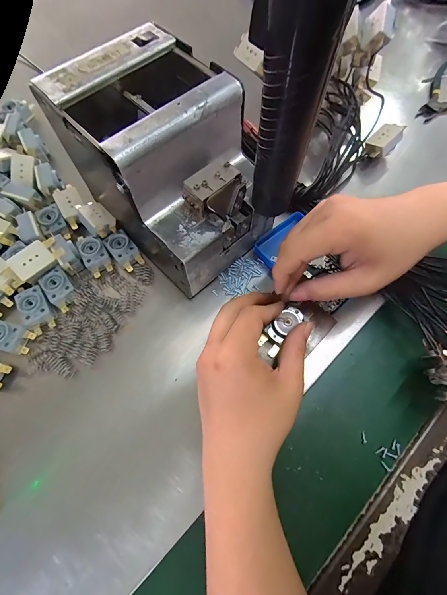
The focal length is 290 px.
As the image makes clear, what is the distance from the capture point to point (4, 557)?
0.231m

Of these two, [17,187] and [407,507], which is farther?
[17,187]

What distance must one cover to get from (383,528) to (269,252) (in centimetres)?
27.3

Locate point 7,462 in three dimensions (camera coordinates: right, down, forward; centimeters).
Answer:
(-19.4, 14.8, 26.4)

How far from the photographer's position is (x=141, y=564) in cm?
22.7

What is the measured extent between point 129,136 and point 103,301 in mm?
165

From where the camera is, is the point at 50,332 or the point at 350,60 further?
the point at 350,60

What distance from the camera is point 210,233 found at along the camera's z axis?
25.2 cm

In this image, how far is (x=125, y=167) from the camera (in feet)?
0.677

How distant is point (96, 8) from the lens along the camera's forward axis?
53.3 cm

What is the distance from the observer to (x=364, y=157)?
0.391 meters

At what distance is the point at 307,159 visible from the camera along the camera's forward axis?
46.2cm

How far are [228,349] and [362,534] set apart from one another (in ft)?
0.672

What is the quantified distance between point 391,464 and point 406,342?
122mm

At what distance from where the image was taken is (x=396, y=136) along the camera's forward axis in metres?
0.362

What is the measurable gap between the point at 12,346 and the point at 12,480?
0.383 ft

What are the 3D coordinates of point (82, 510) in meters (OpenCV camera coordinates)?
(-0.116, 0.175, 0.242)

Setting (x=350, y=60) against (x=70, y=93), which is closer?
(x=70, y=93)

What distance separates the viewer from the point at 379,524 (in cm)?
25.4

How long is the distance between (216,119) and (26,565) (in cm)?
38.1

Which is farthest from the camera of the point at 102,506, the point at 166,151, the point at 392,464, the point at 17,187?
the point at 17,187

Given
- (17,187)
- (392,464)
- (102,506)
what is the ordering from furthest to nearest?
(17,187)
(392,464)
(102,506)

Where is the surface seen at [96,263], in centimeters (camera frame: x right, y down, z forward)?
(-13.6, -3.6, 31.5)
